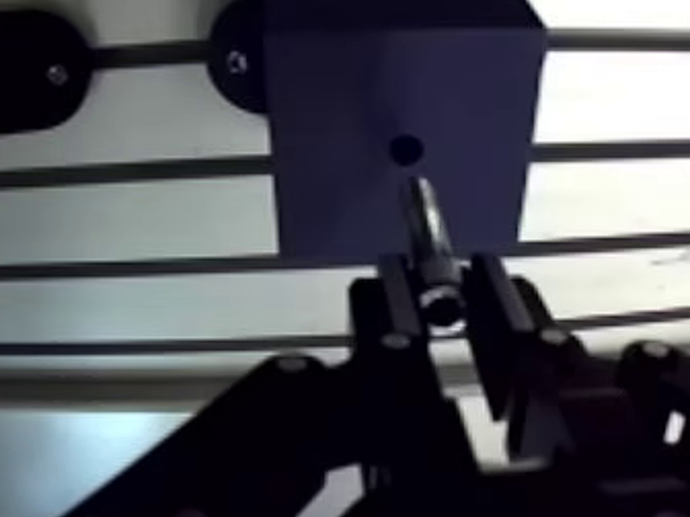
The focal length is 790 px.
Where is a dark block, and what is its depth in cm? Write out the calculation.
Location: (403, 23)
Opposite edges: (270, 102), (534, 102)
Span in pixels = 534 - 270 = 264 px
True span ≈ 7.2 cm
Depth = focal length · true span / span in pixels = 790 · 7.2 / 264 = 21.5 cm
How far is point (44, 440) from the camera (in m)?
0.392
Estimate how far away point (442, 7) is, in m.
0.208
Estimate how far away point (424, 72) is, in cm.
20.3
